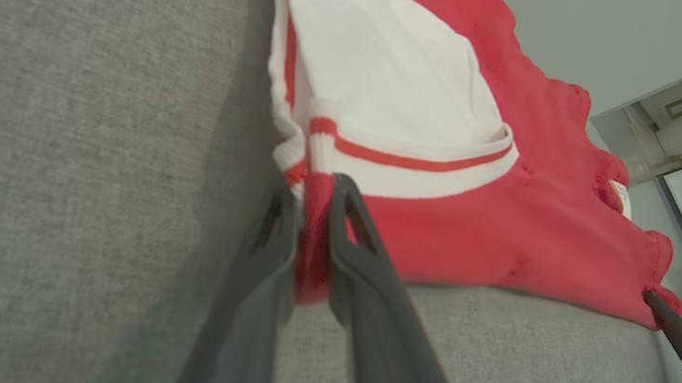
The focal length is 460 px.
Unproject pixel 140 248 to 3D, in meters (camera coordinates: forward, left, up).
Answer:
(0.094, 0.042, -0.012)

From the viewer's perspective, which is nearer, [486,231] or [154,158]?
[154,158]

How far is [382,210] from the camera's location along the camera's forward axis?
0.147 m

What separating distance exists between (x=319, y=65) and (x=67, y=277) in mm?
90

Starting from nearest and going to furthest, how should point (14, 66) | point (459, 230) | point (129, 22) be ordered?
point (14, 66), point (129, 22), point (459, 230)

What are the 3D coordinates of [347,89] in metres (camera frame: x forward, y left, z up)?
(0.143, -0.002, 0.032)

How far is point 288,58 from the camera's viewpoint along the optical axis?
134mm

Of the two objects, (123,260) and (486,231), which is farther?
(486,231)

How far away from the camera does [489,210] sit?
20.1 cm

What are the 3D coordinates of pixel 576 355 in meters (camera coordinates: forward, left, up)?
(0.258, -0.125, -0.087)

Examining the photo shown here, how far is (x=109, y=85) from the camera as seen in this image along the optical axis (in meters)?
0.099

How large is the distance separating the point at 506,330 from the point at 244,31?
167mm

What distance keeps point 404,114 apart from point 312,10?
0.048 m

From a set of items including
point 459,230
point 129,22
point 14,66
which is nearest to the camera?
point 14,66

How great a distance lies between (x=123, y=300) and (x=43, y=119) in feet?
0.131

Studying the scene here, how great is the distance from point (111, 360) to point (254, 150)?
0.210 ft

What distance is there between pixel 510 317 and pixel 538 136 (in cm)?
12.8

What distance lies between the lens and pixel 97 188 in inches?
3.56

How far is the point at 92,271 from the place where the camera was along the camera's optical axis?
3.35 inches

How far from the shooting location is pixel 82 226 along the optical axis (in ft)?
0.282

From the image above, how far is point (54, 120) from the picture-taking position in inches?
3.45

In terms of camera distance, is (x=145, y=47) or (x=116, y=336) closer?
(x=116, y=336)

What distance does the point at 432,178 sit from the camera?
0.545 feet
